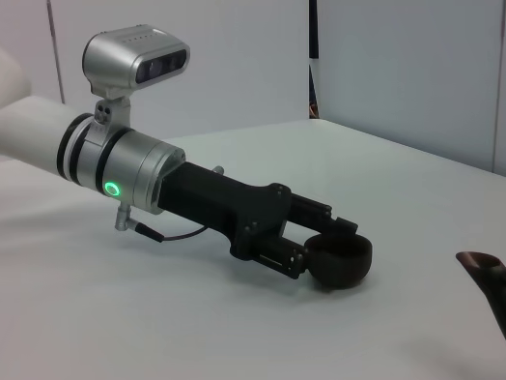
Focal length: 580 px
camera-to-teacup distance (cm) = 43.4
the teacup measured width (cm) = 5.0
